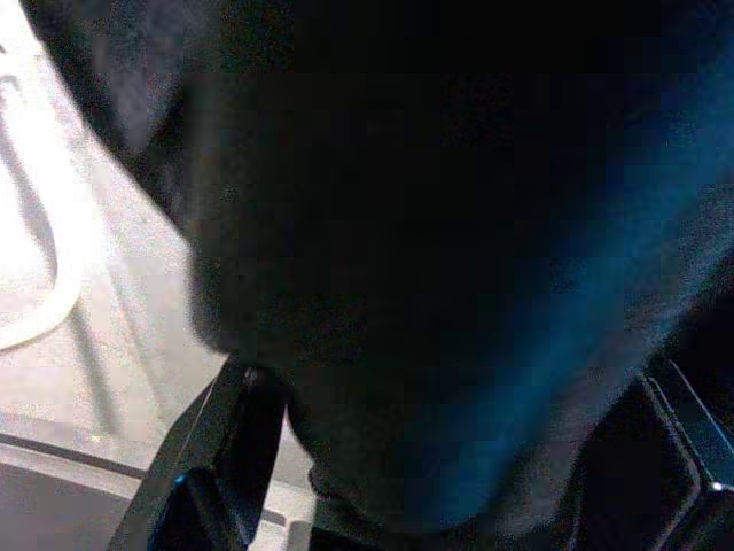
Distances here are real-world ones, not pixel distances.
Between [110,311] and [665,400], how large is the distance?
2.388 ft

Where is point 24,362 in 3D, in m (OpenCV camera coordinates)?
(-0.409, 0.105, 0.543)

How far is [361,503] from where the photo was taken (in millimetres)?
74

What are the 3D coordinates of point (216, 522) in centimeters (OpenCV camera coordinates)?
(-2.4, 3.8, 7.1)

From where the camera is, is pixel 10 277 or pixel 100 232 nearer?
pixel 10 277

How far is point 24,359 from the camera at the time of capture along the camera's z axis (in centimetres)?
54.4

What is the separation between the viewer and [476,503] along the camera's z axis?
0.069 m

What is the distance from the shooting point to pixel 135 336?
2.280 feet

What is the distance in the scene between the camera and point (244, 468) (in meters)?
0.078

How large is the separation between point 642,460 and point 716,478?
1.0 cm

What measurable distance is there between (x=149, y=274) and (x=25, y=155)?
20.2 cm

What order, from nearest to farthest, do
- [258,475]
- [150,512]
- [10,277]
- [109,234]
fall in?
[150,512] → [258,475] → [10,277] → [109,234]

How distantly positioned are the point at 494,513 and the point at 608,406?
0.080 feet

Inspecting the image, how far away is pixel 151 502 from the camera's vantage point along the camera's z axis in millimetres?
62

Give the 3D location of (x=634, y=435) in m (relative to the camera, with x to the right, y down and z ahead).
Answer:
(0.042, 0.025, 0.072)

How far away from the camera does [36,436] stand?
11.93 inches

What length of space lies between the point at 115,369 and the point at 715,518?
2.449 feet

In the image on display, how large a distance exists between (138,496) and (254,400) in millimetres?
21

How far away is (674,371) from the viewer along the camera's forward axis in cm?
7.3

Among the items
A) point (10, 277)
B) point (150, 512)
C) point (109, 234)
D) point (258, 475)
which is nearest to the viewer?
point (150, 512)

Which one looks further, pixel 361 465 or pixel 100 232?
pixel 100 232

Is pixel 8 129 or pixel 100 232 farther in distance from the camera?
pixel 100 232

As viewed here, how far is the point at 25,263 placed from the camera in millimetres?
548
